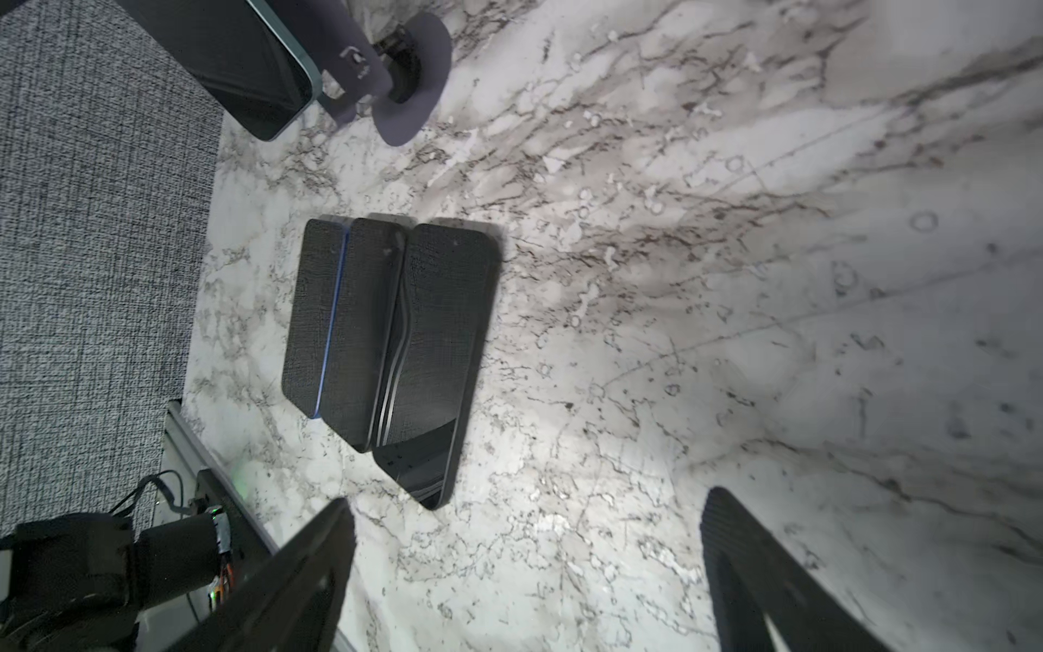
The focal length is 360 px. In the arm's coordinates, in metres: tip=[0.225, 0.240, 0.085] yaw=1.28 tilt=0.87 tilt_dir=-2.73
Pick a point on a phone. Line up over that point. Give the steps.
Phone: at (230, 42)
Going straight down, the gripper lands at: (609, 464)
Offset right in the picture ≈ -0.136 m
Offset up in the picture ≈ 0.183 m
Picture right, in the arm's axes = (cos(yaw), sin(yaw)) = (cos(1.28), sin(1.28)) = (0.287, 0.958)
Picture up, in the arm's axes = (-sin(yaw), cos(yaw)) = (-0.958, 0.287)
Move = offset right × picture right + offset up × picture up = -0.136 × (0.287, 0.958) + 0.183 × (-0.958, 0.287) = (-0.214, -0.078) m
Target = tip + move = (0.225, 0.240) + (-0.214, -0.078) = (0.011, 0.162) m
Length of the move = √((-0.214)² + (-0.078)²) = 0.228 m
Already lined up (within 0.02 m)? 0.228 ≥ 0.02, so no
